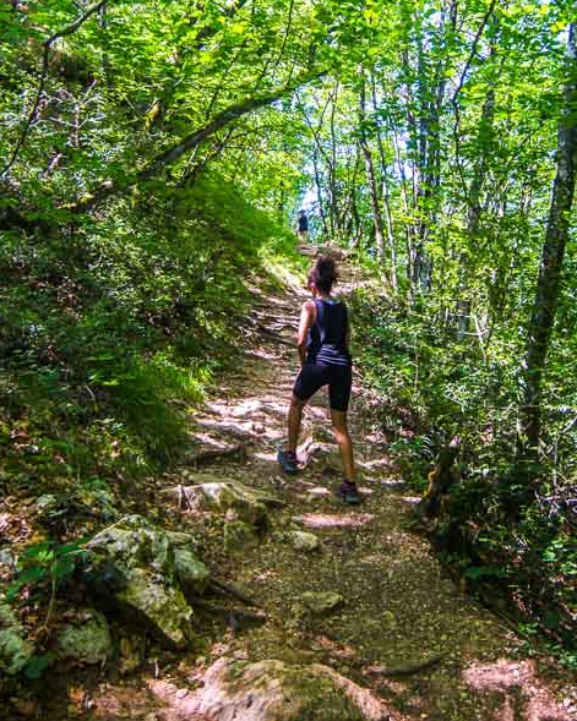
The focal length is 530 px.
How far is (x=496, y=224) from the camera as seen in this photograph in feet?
20.7

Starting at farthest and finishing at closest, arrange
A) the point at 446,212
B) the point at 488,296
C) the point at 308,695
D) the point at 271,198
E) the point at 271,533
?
the point at 271,198
the point at 446,212
the point at 488,296
the point at 271,533
the point at 308,695

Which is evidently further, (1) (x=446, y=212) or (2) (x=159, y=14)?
(1) (x=446, y=212)

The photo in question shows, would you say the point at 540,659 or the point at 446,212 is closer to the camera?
the point at 540,659

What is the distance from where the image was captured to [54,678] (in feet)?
9.31

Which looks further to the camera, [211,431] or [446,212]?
[446,212]

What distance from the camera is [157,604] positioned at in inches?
131

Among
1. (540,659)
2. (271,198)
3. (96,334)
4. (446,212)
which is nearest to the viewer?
(540,659)

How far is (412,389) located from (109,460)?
15.0 feet

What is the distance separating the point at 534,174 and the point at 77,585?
641cm

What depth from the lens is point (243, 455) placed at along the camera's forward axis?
602 centimetres

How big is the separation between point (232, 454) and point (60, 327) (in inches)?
86.4

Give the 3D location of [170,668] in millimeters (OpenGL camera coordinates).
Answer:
(-647, -1710, -3218)

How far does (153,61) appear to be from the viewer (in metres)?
6.77

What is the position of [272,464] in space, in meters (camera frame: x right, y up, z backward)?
(-0.16, -1.13, -6.12)

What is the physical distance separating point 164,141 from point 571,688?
27.6ft

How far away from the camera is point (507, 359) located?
641 centimetres

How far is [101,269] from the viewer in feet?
23.4

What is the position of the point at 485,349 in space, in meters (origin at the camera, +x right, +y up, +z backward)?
(2.57, 0.18, -6.73)

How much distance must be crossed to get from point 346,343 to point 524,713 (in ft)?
10.9

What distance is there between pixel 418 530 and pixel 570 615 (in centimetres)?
144

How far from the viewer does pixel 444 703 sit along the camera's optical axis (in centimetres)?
357

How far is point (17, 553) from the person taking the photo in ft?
10.4
